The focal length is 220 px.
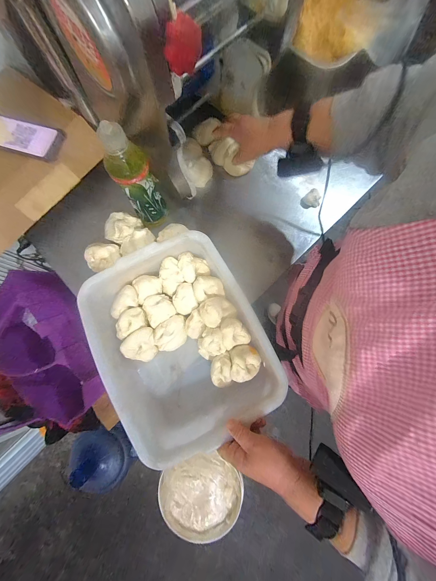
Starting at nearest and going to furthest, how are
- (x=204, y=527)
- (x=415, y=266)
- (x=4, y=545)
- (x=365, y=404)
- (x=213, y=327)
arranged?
(x=415, y=266) < (x=365, y=404) < (x=213, y=327) < (x=204, y=527) < (x=4, y=545)

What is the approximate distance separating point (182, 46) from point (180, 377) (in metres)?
0.507

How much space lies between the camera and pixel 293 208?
53.1 centimetres

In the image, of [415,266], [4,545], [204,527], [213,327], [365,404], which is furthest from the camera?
[4,545]

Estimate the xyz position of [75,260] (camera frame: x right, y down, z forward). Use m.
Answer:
(-0.341, -0.072, 0.531)

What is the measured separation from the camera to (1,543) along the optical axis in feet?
4.442

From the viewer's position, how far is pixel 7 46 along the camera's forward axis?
51.1 cm

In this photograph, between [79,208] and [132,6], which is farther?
[79,208]

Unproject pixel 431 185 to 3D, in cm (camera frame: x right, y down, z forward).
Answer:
(16.2, -8.0, 16.9)

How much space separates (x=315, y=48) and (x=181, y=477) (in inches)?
50.92

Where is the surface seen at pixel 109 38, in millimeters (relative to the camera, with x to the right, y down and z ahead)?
(-121, -281, 248)

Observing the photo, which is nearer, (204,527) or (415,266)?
(415,266)

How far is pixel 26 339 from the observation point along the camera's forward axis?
1.928ft

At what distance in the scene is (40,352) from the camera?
1.937ft

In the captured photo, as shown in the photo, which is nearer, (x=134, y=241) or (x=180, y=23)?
(x=180, y=23)

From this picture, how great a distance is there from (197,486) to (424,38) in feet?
4.338

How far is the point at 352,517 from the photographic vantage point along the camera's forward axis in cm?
26.5

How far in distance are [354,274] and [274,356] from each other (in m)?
0.207

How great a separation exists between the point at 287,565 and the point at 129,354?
1205mm

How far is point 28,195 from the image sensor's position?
0.488 metres

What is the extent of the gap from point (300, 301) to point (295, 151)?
0.819ft

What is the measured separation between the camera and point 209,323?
0.415 meters

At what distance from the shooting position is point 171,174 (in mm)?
463
